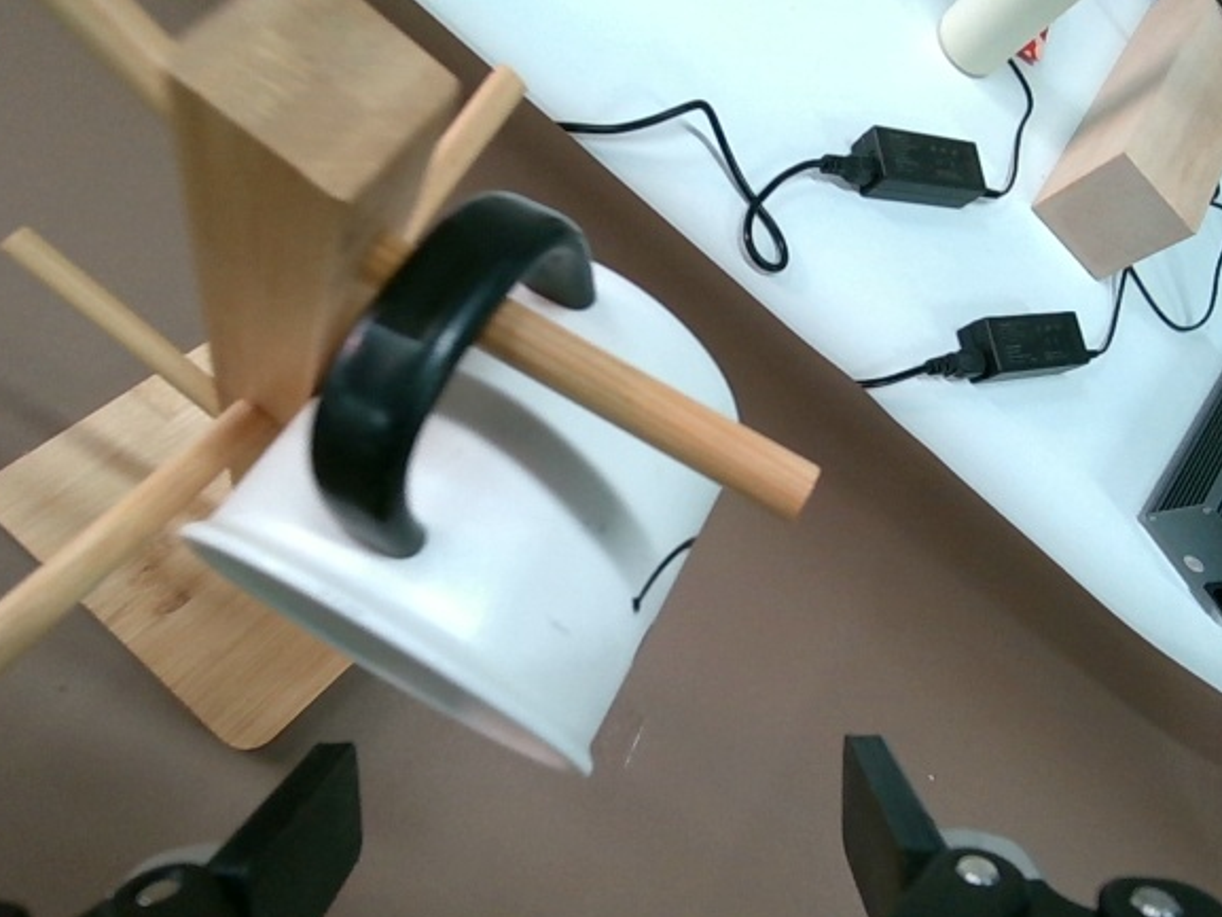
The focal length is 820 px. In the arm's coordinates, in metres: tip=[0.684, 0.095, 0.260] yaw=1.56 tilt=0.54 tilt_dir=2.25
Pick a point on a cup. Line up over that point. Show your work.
Cup: at (502, 545)
Spot straight below the gripper: (408, 700)
Error right in the image ~ -0.027 m, ignoring height (the point only appears right of the landing spot because of the viewpoint)
Error up in the image ~ 0.038 m
Image right, in the arm's axes = (cos(yaw), sin(yaw)) = (cos(1.56), sin(1.56)) = (0.011, 1.000)
Image up, in the arm's axes = (-sin(yaw), cos(yaw)) = (-1.000, 0.011)
Move = error right * image right + error up * image up = -0.027 * (0.011, 1.000) + 0.038 * (-1.000, 0.011) = (-0.038, -0.027) m
New position = tip + move = (0.684, 0.095) + (-0.038, -0.027) = (0.646, 0.068) m
Distance to move = sqrt((-0.038)**2 + (-0.027)**2) = 0.047 m
Lined up before moving (within 0.02 m)? 0.047 >= 0.02, so no
